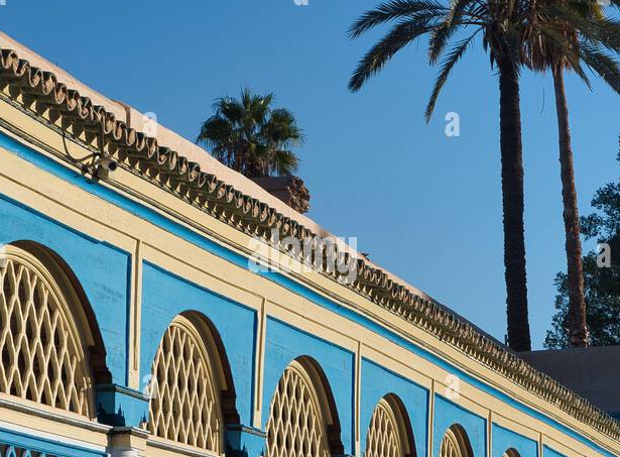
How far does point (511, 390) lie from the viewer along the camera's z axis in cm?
1815

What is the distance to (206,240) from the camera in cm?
1153

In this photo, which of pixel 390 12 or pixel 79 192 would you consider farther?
pixel 390 12

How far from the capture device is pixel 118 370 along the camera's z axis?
1020 cm

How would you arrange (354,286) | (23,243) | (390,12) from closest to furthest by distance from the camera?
(23,243) → (354,286) → (390,12)

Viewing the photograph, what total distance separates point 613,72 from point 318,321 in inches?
680

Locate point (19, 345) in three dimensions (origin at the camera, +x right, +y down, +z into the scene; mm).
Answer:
(-1731, 697, 9438)

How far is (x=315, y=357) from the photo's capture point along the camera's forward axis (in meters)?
13.3

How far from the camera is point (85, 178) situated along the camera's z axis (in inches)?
396

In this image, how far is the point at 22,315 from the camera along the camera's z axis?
31.2ft

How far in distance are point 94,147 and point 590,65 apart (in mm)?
20784

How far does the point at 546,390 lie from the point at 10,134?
1108cm

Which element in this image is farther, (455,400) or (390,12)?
(390,12)

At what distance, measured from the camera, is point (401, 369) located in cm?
1525

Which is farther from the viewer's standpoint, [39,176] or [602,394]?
[602,394]

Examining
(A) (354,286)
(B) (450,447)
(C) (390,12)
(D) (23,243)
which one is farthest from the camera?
(C) (390,12)

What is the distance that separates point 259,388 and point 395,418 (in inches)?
130

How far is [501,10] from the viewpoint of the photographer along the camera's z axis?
95.4ft

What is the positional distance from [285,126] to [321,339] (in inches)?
814

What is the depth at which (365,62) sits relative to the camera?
1133 inches

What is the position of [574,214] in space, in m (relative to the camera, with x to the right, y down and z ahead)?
(5.55, -0.29, 33.45)

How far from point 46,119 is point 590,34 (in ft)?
67.4

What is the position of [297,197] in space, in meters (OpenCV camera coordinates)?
(-0.17, -0.43, 22.15)
